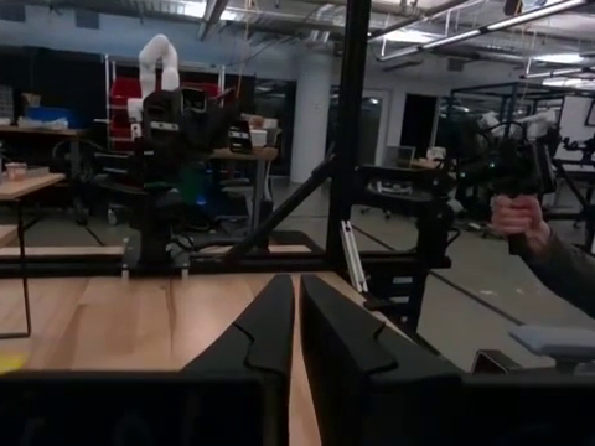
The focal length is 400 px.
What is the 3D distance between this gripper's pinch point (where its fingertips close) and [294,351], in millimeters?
452

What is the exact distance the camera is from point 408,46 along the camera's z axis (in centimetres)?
518.3

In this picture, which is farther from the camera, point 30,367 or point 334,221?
point 334,221

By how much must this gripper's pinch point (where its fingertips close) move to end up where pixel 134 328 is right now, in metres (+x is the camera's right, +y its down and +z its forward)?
(-0.231, 0.129, 0.435)

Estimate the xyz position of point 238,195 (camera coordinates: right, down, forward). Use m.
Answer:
(-0.456, -0.212, 3.049)

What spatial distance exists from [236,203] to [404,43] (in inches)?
136.30

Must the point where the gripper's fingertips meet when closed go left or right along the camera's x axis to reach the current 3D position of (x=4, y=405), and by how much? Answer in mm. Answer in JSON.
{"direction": "left", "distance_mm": 27}

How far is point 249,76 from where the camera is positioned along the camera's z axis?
16.705ft

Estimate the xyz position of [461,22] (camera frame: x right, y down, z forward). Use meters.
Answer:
(1.961, -2.407, 4.992)

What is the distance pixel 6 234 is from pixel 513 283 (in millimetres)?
3780

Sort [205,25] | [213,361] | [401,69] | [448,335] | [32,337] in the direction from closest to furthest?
[213,361]
[32,337]
[448,335]
[205,25]
[401,69]

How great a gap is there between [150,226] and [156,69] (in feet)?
6.750

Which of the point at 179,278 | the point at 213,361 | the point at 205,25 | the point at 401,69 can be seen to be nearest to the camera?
the point at 213,361

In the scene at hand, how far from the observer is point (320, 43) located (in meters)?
5.262

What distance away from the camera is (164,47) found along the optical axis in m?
2.373

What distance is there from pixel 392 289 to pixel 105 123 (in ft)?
14.229

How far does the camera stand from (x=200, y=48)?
190.79 inches

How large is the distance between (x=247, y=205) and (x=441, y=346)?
64.03 inches

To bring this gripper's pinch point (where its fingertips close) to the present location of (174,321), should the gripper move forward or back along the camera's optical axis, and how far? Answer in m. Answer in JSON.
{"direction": "forward", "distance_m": 0.467}

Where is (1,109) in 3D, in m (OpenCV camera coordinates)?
(-3.187, -1.225, 4.059)

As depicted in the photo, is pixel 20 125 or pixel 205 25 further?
pixel 205 25

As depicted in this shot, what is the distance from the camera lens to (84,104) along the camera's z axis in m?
4.341

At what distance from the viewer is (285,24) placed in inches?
199.54

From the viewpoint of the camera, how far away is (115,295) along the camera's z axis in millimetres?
641

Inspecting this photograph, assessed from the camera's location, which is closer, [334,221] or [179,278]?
[179,278]

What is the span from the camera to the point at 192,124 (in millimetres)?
580

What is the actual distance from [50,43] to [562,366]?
5274 mm
